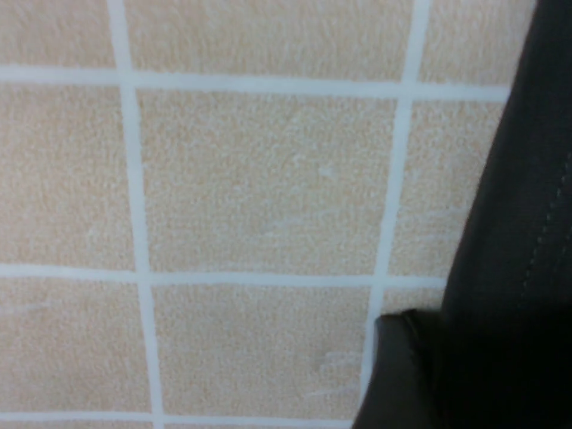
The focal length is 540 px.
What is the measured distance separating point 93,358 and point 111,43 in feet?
0.221

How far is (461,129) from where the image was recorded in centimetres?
9.6

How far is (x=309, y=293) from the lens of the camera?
0.366 ft

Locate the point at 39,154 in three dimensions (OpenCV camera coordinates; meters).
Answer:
(-0.043, -0.011, 0.097)

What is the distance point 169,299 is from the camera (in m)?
0.112

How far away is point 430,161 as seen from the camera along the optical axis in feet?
0.324

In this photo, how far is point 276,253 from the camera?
0.107 meters

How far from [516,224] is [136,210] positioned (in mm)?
71

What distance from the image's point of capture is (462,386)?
11.1 cm

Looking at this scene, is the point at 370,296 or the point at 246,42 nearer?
the point at 246,42

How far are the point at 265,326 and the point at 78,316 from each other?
39 millimetres

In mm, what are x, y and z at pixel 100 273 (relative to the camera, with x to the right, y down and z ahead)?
(-37, 12, 109)

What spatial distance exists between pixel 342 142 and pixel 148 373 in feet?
0.222

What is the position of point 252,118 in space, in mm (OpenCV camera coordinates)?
(-6, -17, 95)

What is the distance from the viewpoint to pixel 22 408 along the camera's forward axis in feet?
0.408

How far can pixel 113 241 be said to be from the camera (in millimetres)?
105

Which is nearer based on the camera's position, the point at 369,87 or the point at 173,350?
the point at 369,87

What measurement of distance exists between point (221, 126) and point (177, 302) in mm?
39

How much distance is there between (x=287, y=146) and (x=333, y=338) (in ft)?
0.148

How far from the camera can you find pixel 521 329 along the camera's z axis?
0.350 ft

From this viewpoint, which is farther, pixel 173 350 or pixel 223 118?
pixel 173 350
